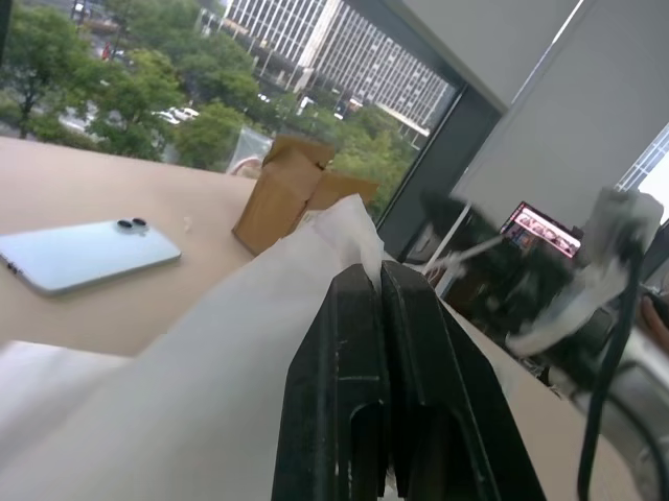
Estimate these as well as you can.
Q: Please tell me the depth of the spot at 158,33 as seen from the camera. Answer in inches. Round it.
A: The spot at 158,33 sits about 35 inches away.
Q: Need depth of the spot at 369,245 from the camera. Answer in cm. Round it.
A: Somewhere near 10 centimeters.
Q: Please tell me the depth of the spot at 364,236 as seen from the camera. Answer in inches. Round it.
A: Somewhere near 4 inches.
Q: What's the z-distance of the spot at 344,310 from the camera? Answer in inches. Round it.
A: It's 3 inches away.
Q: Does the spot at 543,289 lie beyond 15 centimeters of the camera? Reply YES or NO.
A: YES
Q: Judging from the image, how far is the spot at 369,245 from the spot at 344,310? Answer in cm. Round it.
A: Close to 3 centimeters.
